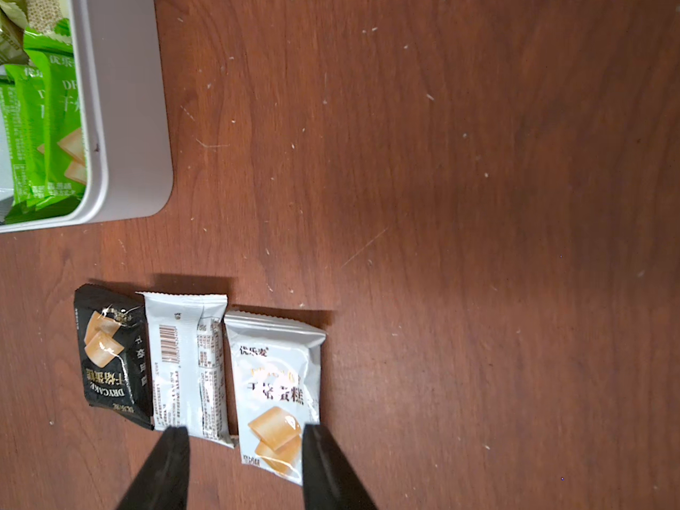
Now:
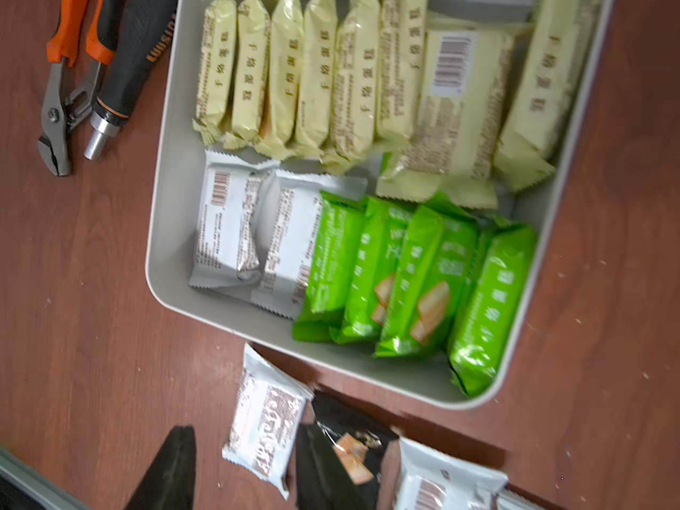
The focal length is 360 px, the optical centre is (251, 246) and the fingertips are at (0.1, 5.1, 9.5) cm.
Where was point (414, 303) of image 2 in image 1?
[52, 145]
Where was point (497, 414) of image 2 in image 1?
[210, 243]
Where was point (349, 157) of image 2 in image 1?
out of view
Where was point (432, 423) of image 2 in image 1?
[172, 275]
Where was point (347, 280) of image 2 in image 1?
[31, 154]
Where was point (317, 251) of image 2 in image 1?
[6, 136]
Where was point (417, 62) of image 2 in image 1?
out of view
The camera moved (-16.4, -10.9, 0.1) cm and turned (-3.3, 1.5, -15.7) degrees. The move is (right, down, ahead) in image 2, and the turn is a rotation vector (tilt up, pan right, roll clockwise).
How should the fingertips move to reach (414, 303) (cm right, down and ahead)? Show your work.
Match in image 1: (52, 145)
Lens distortion: small
Corrected for the turn = (52, 145) rotated by (3.3, -1.5, 15.7) degrees = (74, 67)
Shift in x = 74 - 414 = -340 px
Pixels from centre = 74 - 251 = -177 px
Depth = (focal length × move right - pixels from centre × move ahead) / shift = (360 × (-16.4) - (-177) × 0.1) / (-340) = (-5904 - (-17.7)) / (-340) = -5886.3 / (-340) = 17.3 cm
Right of the camera ≈ 7.8 cm
Down from the camera ≈ 2.5 cm
Offset = (right, down, depth) - fingertips = (7.8, 2.5, 17.3) - (0.1, 5.1, 9.5) = (7.7, -2.6, 7.8) cm
If I closed now, would that point be between the fingertips? no
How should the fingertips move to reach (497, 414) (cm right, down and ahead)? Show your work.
Match in image 1: (210, 243)
Lens distortion: small
Corrected for the turn = (210, 243) rotated by (3.3, -1.5, 15.7) degrees = (206, 210)
Shift in x = 206 - 497 = -291 px
Pixels from centre = 206 - 251 = -45 px
Depth = (focal length × move right - pixels from centre × move ahead) / shift = (360 × (-16.4) - (-45) × 0.1) / (-291) = (-5904 - (-4.5)) / (-291) = -5899.5 / (-291) = 20.3 cm
Right of the camera ≈ 13.9 cm
Down from the camera ≈ 8.9 cm
Offset = (right, down, depth) - fingertips = (13.9, 8.9, 20.3) - (0.1, 5.1, 9.5) = (13.8, 3.8, 10.8) cm
If I closed now, would that point be between the fingertips? no
